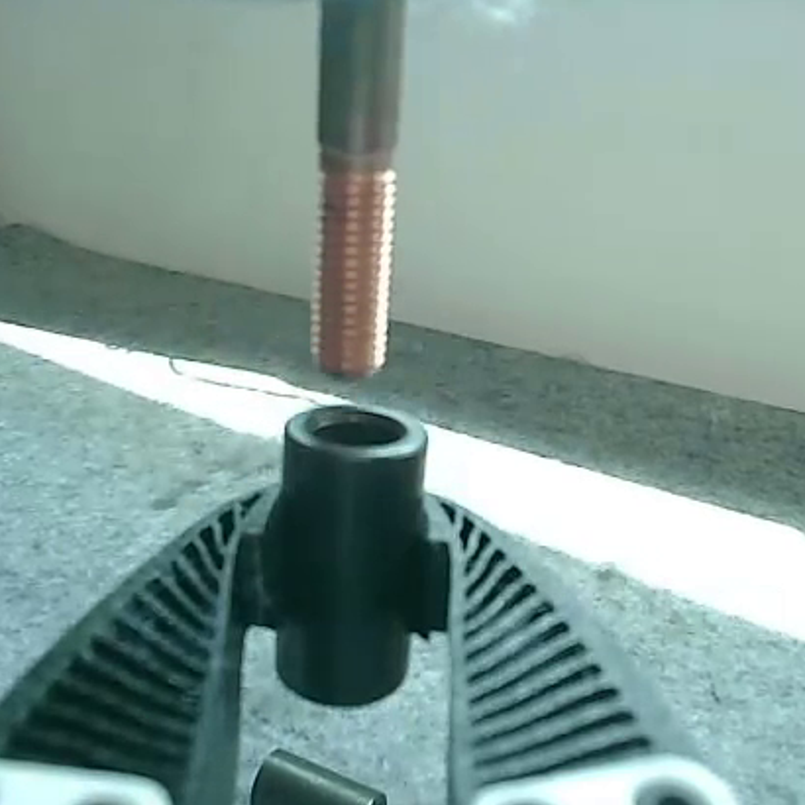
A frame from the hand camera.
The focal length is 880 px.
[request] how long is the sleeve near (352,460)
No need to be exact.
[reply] About 4 cm
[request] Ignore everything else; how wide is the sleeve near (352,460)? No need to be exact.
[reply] About 2 cm
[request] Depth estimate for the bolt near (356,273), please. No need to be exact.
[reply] About 11 cm
